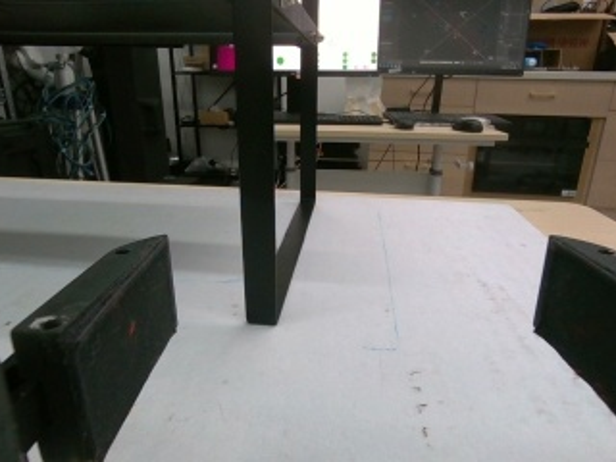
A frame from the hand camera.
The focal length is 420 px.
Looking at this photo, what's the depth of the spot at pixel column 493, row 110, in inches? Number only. 86.8
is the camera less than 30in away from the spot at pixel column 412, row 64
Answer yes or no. No
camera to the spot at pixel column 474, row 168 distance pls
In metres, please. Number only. 2.314
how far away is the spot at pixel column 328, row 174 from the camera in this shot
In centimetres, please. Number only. 171.1
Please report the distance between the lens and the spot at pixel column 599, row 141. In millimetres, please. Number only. 2145
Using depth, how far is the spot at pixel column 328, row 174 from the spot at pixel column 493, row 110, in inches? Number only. 43.8
